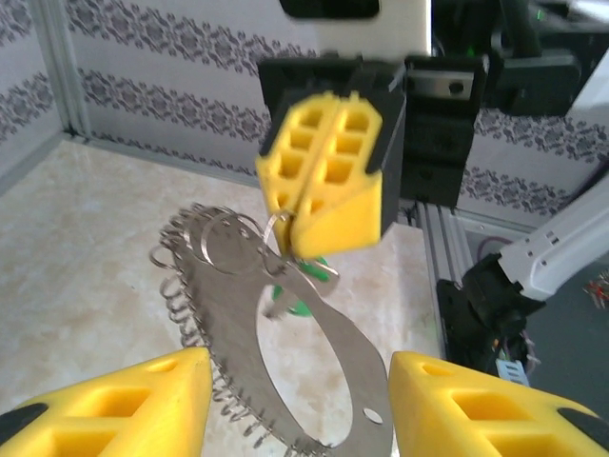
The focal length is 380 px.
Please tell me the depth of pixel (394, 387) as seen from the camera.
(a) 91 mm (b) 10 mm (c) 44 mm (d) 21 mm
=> (a) 91 mm
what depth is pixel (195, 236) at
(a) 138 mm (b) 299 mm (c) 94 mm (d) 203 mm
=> (a) 138 mm
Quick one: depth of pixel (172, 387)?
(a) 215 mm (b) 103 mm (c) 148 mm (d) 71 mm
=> (d) 71 mm
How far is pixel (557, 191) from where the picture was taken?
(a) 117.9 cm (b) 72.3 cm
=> (b) 72.3 cm
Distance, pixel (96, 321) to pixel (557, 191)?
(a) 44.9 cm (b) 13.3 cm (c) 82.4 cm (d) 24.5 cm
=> (c) 82.4 cm
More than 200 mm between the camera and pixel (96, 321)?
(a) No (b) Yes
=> (b) Yes
